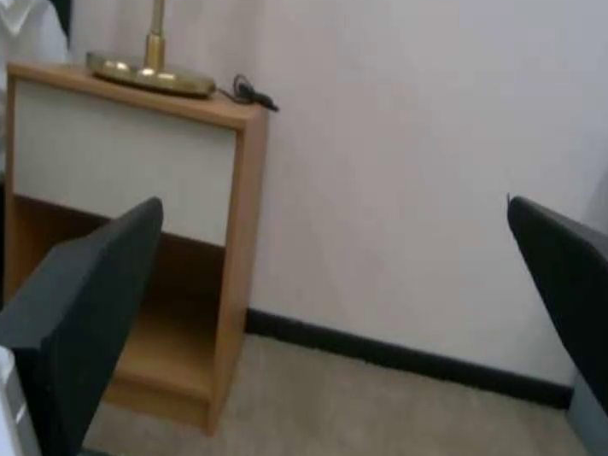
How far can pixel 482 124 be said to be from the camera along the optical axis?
3.124 ft

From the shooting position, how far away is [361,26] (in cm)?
92.4

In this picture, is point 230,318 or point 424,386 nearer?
point 230,318

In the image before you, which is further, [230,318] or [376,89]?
[376,89]

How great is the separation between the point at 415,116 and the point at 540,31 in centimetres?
30.1

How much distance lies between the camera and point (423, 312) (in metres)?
1.048

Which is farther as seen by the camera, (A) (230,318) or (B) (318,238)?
(B) (318,238)

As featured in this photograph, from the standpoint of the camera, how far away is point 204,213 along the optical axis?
674mm

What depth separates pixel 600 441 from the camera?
3.010 feet

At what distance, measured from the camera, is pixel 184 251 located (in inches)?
39.68

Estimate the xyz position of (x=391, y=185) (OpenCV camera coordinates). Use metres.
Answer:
(0.206, -0.076, 0.990)

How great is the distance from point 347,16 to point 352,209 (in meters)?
0.332

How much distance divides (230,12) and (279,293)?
0.515 metres

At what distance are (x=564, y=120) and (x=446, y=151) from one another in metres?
0.267

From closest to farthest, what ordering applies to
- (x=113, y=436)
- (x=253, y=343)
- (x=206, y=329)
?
(x=113, y=436), (x=206, y=329), (x=253, y=343)

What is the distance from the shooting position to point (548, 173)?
966 mm

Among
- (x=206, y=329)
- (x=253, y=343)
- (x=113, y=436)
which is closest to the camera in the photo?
(x=113, y=436)

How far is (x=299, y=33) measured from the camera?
3.057 feet

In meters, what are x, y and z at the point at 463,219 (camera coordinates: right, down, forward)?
(0.378, -0.015, 0.997)

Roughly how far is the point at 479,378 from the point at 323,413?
0.445 m

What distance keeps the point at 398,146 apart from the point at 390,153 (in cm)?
2.1

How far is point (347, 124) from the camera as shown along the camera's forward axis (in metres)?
0.966

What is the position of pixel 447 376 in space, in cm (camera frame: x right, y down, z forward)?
(36.2, 28.1, 107.6)
